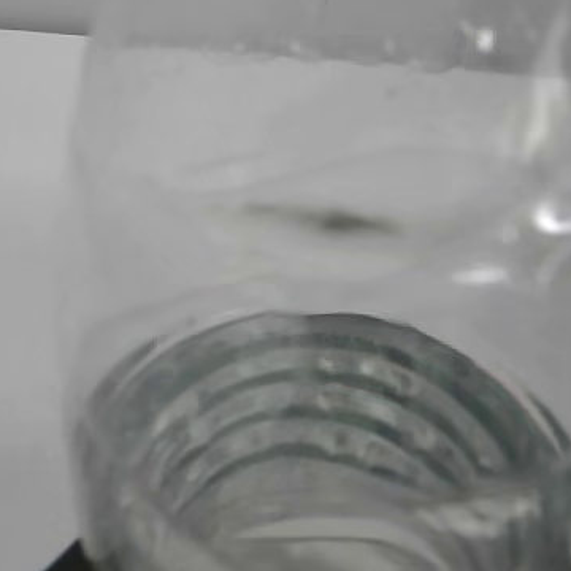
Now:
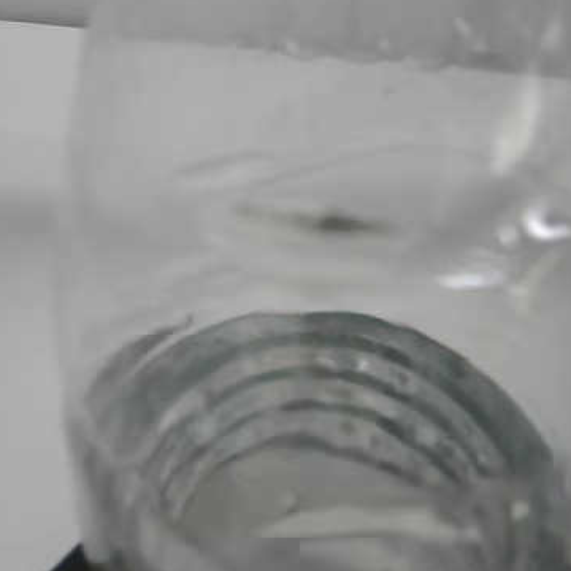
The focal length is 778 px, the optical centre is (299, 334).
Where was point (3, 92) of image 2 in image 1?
out of view
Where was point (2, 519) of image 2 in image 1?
out of view
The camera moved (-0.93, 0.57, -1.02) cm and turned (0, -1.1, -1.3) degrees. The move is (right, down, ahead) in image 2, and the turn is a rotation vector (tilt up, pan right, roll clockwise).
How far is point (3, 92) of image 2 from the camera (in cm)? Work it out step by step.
Same point in image 1: out of view, so can't triangulate
Estimated depth ≈ 42.6 cm
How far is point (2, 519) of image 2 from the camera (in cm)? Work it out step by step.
Same point in image 1: out of view, so can't triangulate
Estimated depth ≈ 17.1 cm
